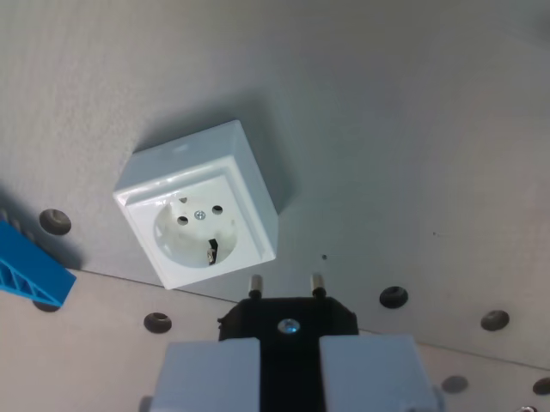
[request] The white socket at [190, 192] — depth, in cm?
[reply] 24.2 cm.
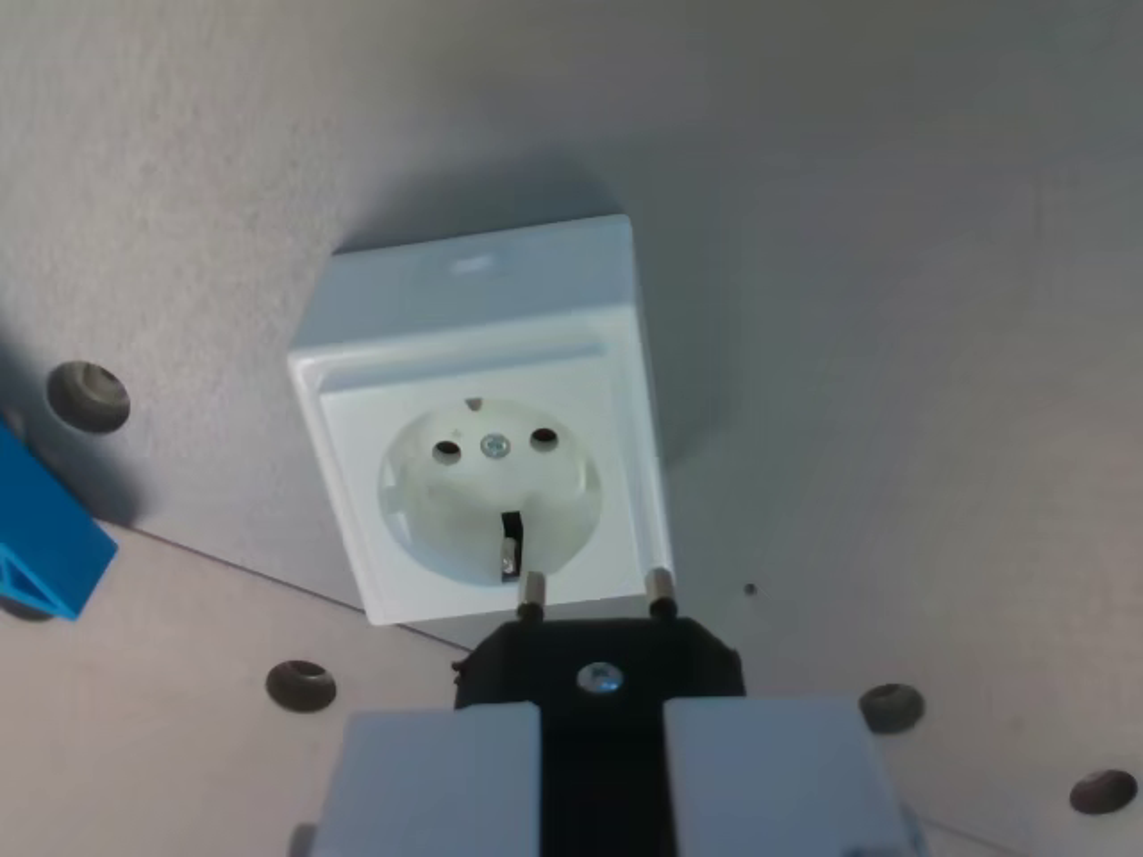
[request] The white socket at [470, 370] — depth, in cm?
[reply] 18.6 cm.
